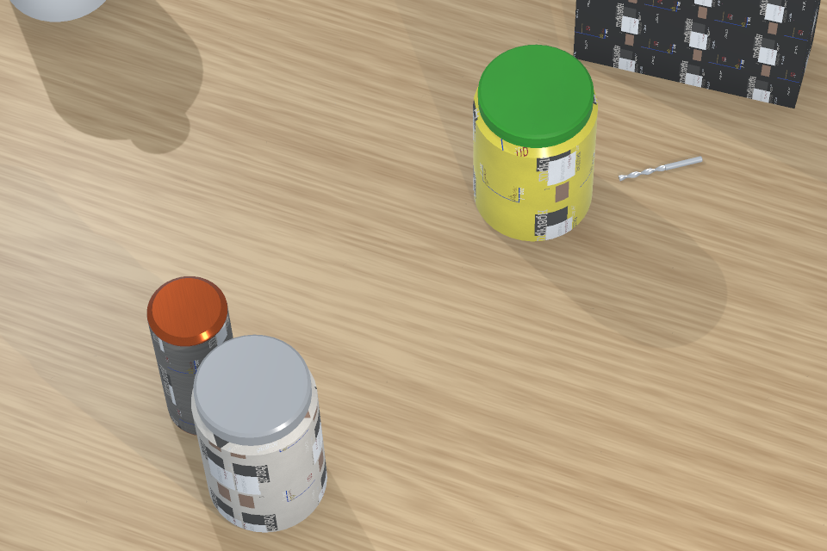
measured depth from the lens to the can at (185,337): 1.62 m
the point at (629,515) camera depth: 1.70 m
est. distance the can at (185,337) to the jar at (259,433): 0.09 m
